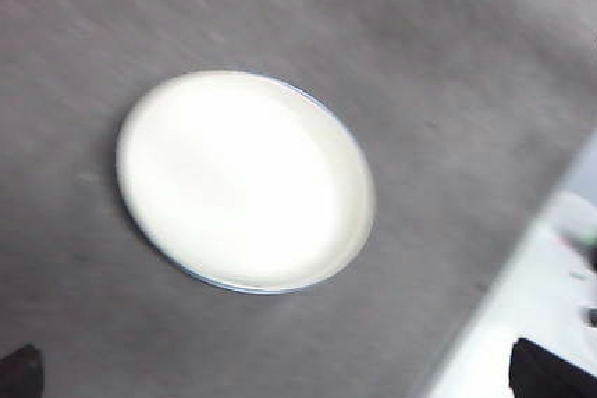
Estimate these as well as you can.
the white plate at (244, 181) left-right offset from the jaws (centimeters):
left 3.0
the blue plate at (244, 284) offset left or right of the jaws (centimeters):
left 2.8
the white plate at (244, 181) offset from the fingertips along pointing direction (centimeters):
39.3
